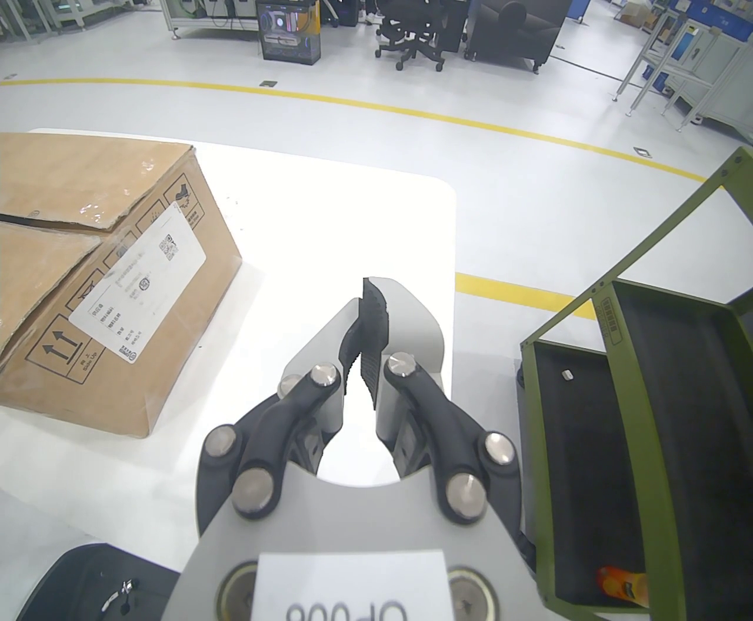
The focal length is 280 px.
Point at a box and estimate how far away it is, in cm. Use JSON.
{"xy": [100, 283], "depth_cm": 20.6}
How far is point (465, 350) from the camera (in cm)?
104.1
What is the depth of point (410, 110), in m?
2.01
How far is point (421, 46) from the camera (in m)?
2.44
